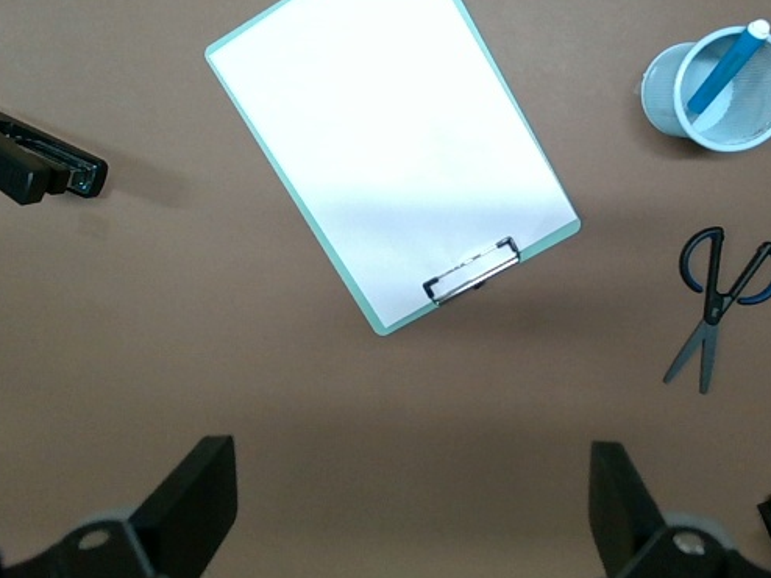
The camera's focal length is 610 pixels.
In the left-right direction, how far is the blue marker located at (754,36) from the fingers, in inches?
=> Right by 8.6 inches.
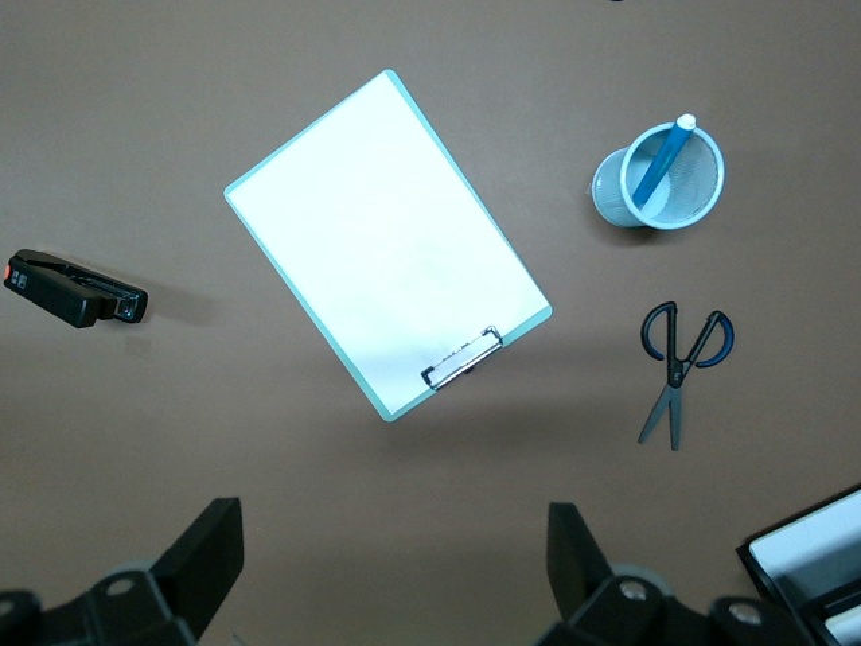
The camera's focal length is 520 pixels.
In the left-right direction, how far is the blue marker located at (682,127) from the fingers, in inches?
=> Right by 8.5 inches.
